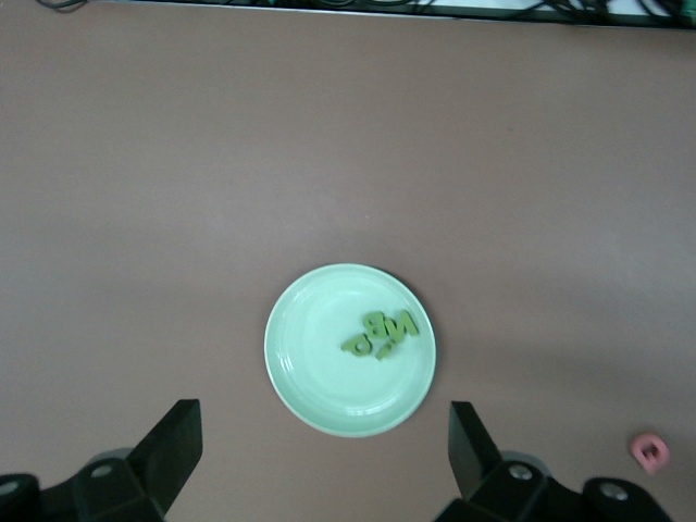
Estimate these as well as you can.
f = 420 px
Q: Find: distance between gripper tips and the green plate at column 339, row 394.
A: 14 in
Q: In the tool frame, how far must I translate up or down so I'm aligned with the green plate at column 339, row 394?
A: 5 in down
